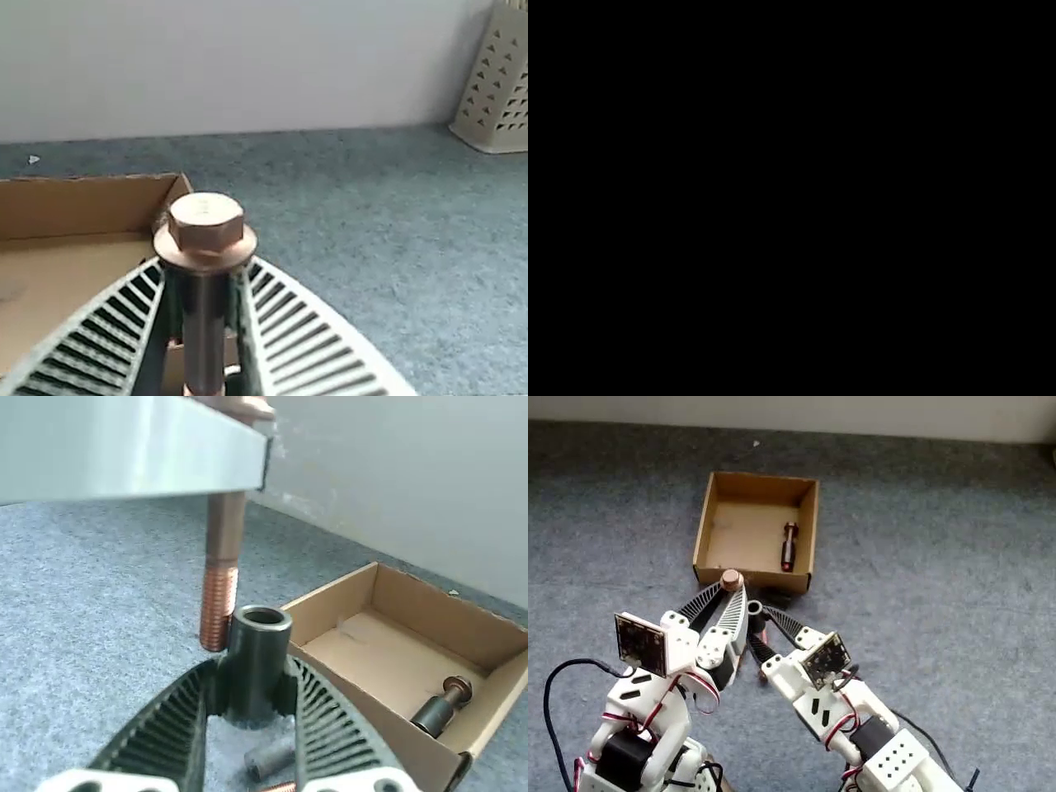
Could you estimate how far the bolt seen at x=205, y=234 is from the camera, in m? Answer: ~0.115 m
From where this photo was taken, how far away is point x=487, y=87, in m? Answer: ~0.638 m
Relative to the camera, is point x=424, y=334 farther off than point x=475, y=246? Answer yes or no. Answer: no
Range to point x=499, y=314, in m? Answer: ~0.420 m
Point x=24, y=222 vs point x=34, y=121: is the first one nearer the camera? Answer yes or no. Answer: yes
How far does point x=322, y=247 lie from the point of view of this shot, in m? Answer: ~0.441 m
